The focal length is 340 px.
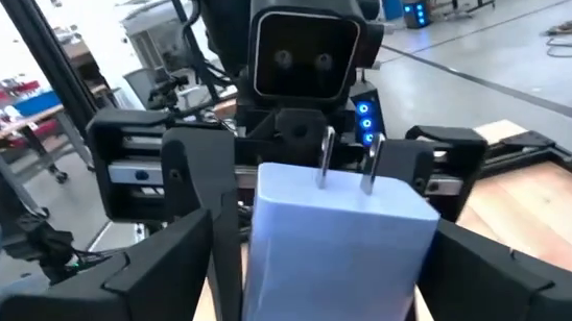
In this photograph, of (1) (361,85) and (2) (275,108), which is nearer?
(2) (275,108)

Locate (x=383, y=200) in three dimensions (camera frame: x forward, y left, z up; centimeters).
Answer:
(8.7, -2.5, -1.0)

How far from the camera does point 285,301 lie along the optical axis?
0.283 ft

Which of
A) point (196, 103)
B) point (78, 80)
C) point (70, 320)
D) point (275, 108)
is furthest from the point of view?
point (196, 103)

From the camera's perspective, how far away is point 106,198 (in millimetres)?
156

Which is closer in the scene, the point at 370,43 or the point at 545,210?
the point at 370,43

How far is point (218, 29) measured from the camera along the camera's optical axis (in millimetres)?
206

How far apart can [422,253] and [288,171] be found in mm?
40

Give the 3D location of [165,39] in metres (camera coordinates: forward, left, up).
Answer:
(4.732, 1.694, 1.708)

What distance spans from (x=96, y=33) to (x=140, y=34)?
58.3 centimetres

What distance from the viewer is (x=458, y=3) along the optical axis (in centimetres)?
572.1

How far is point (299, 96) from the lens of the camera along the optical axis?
16.5cm

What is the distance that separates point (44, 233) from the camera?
66.6cm

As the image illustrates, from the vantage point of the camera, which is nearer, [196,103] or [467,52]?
[196,103]

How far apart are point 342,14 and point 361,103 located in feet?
7.75

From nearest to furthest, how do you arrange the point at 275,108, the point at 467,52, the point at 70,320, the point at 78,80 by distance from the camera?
the point at 70,320, the point at 275,108, the point at 78,80, the point at 467,52

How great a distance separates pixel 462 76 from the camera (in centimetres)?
345.3

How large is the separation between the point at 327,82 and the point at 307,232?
0.10 meters

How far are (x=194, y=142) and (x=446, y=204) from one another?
5.37 inches

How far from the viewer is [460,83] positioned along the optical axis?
3.31 m

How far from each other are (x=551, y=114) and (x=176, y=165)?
2.89 m

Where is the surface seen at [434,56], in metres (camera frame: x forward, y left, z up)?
(4.363, -1.896, 1.325)

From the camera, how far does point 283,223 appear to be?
0.08 meters
